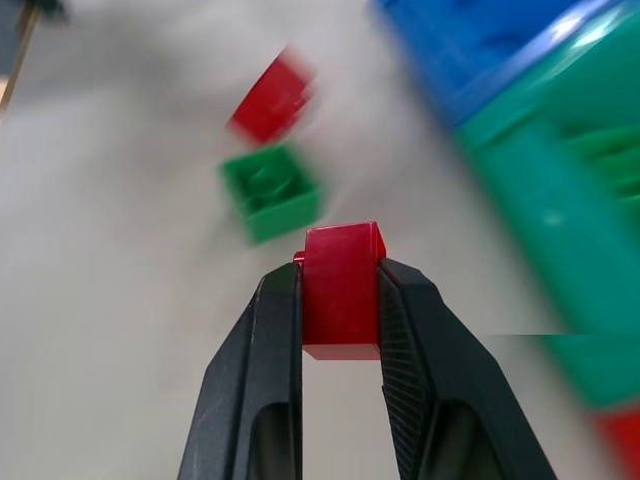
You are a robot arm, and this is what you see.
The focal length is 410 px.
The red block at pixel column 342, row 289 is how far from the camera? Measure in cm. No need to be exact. about 9 cm
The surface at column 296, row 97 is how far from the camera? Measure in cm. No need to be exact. about 19 cm
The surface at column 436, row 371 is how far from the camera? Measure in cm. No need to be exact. about 6 cm
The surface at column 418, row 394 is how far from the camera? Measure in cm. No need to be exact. about 6 cm
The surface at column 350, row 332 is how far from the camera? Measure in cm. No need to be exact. about 9 cm
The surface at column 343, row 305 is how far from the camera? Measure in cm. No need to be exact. about 9 cm
